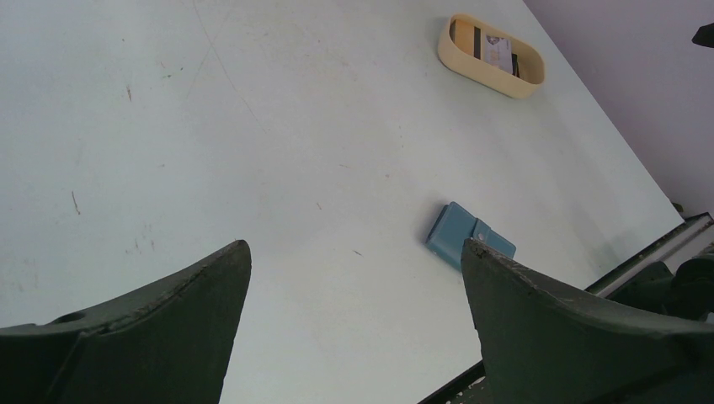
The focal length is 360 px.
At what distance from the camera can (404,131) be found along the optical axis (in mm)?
514

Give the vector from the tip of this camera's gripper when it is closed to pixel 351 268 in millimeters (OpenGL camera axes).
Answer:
(-7, -55, -259)

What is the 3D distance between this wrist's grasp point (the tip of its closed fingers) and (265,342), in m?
0.25

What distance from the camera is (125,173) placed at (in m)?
0.37

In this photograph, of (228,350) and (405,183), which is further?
(405,183)

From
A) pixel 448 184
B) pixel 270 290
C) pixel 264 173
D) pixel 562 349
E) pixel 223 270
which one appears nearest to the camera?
pixel 562 349

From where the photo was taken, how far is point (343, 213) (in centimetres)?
43.2

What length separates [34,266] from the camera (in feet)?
1.03

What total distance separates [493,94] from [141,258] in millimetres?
565

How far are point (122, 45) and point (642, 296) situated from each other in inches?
29.32

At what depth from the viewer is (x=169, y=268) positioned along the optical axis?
0.35 meters

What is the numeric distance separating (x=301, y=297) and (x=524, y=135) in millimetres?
451

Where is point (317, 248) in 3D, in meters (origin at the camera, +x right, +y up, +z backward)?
(-0.047, -0.051, -0.404)

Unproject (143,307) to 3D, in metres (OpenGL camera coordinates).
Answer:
(-0.048, -0.023, -0.079)

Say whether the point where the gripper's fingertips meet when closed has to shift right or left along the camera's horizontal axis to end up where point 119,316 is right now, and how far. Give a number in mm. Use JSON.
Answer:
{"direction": "left", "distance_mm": 47}

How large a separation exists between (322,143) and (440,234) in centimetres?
18.7

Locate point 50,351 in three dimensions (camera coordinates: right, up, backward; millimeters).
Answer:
(-45, -22, -53)

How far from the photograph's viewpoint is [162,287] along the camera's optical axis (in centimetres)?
9.4

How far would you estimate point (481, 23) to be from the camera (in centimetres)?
61.6

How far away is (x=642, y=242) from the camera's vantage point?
58.4cm

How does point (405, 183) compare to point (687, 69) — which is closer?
point (405, 183)

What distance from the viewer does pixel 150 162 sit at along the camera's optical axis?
15.08 inches

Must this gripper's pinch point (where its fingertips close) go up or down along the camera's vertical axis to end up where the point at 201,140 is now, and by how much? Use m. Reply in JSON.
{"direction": "up", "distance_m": 0.090}

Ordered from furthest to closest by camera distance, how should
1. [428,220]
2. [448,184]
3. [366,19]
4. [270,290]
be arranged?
[366,19] → [448,184] → [428,220] → [270,290]

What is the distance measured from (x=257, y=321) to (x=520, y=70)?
60.2 cm

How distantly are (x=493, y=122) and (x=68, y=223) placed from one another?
1.869 feet

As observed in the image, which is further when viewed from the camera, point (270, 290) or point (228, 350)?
point (270, 290)
